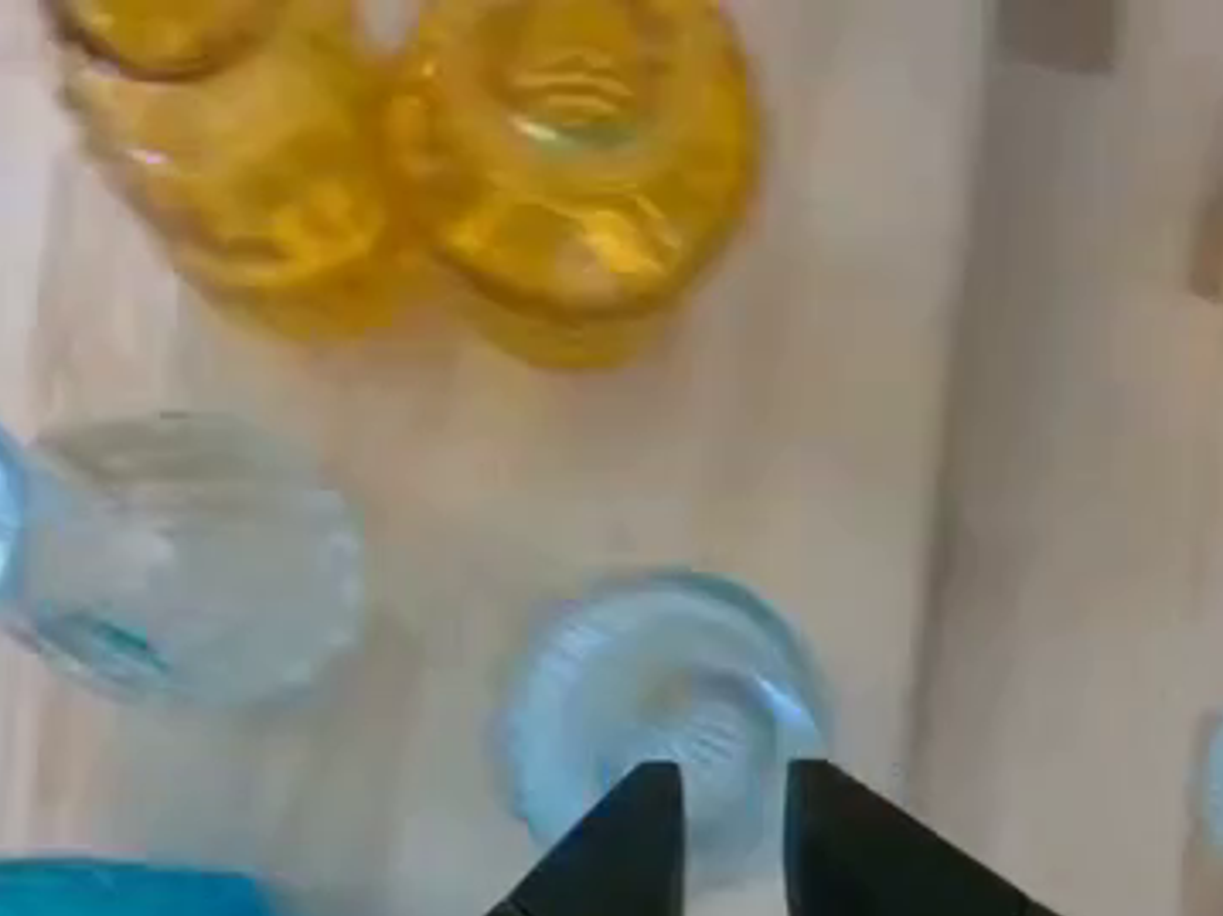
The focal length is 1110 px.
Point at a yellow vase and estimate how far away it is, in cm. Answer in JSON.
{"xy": [574, 107], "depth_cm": 18.3}
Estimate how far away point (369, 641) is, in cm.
27.5
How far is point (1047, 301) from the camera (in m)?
0.34
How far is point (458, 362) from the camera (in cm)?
27.7
